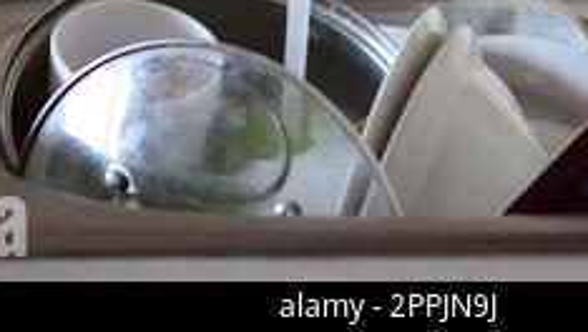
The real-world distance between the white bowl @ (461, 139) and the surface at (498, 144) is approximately 0.02 m.
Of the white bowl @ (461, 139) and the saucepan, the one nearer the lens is the white bowl.
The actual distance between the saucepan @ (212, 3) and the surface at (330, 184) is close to 0.36 m.
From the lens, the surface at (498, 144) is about 1.31 m away.
